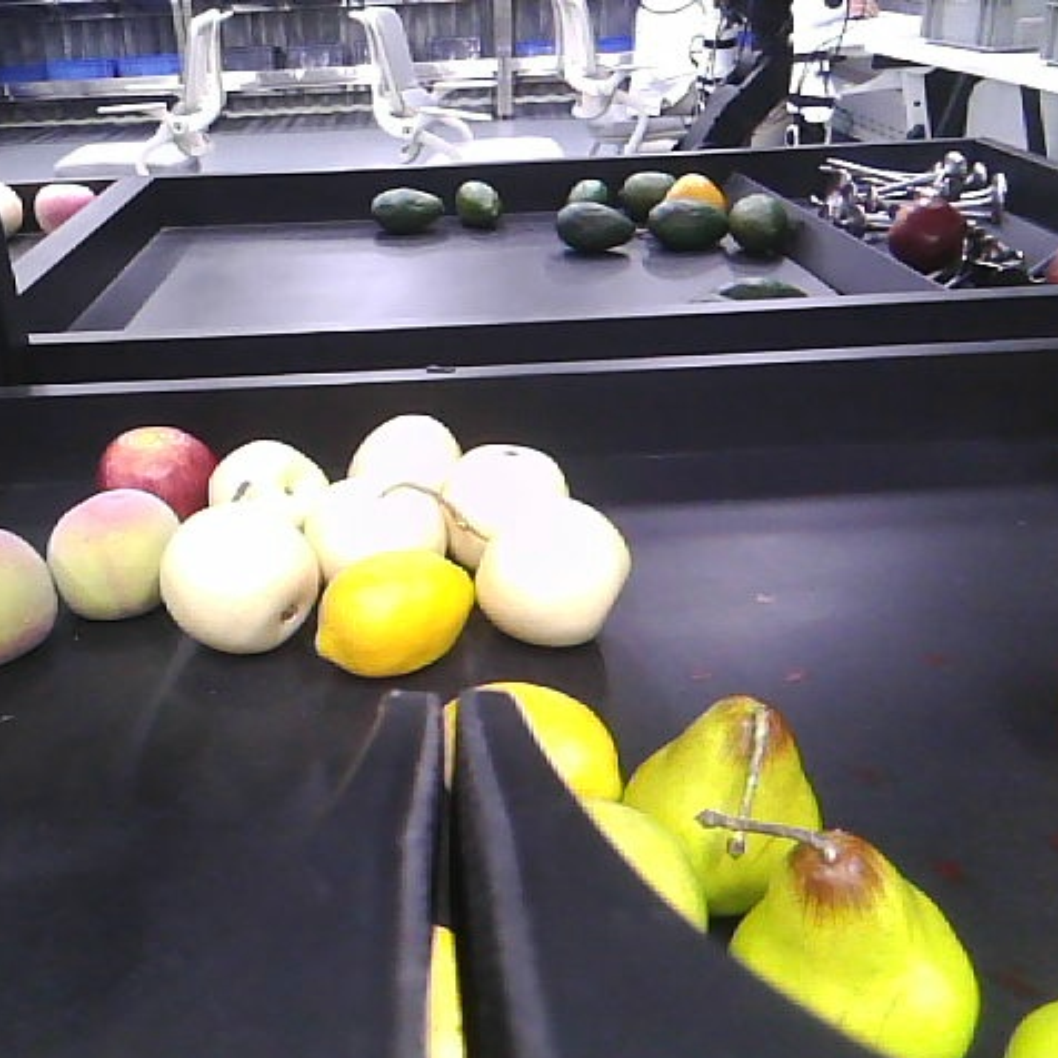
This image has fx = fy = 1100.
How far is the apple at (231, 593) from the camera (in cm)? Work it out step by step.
True span ≈ 8.0 cm
Edges: (207, 642), (272, 511)
Apparent span = sqrt((272 - 207)^2 + (642 - 511)^2) = 146 px
Depth = focal length * true span / apparent span = 1100 * 8.0 / 146 = 60.3 cm
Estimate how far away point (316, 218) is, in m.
1.59
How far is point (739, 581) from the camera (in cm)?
66.9
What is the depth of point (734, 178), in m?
1.53
